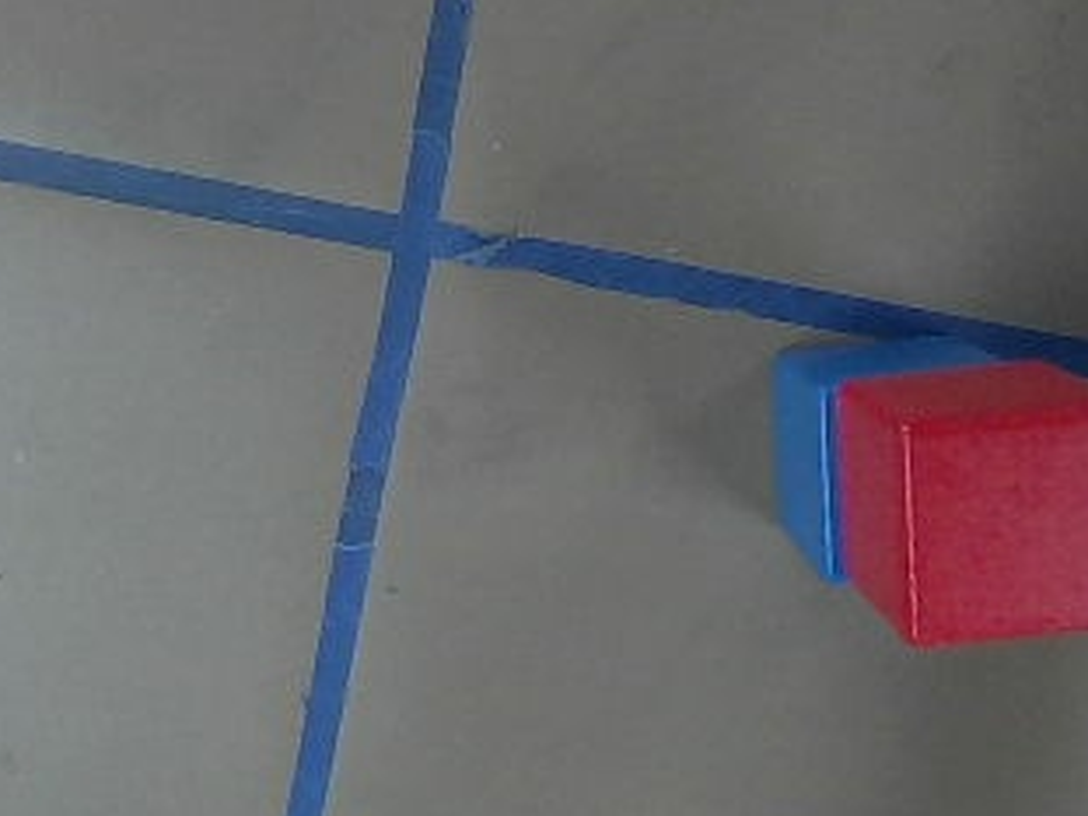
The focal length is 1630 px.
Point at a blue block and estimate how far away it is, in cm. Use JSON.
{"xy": [813, 372], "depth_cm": 40.2}
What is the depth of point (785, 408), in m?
0.42
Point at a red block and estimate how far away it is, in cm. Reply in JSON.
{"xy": [991, 471], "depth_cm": 33.8}
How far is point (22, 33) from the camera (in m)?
0.41
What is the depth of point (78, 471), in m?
0.43
